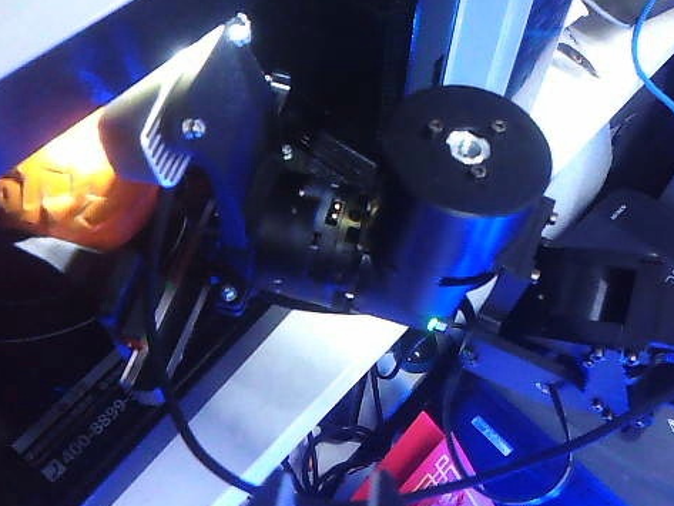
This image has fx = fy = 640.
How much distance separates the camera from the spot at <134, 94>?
8.3 in
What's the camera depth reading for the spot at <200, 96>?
8.5 in
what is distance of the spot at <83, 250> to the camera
10.9 in
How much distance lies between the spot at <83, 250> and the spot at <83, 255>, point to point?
0.1 in
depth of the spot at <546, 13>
13.6 in
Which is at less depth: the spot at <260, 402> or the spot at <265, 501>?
the spot at <265, 501>
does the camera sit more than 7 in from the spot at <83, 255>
yes
